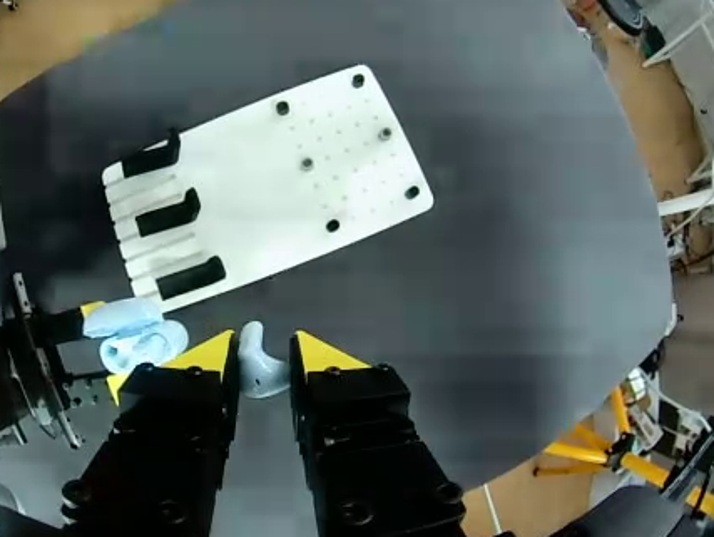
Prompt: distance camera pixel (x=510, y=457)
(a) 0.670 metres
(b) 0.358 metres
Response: (b)

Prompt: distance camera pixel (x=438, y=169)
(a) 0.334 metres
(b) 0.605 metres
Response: (a)

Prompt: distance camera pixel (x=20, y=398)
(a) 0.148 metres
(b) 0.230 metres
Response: (a)

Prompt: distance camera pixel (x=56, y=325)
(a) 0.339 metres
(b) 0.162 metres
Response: (b)

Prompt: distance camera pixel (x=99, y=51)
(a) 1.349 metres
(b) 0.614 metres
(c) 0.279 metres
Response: (c)

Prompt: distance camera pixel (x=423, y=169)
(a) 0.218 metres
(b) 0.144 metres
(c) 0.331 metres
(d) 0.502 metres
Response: (c)

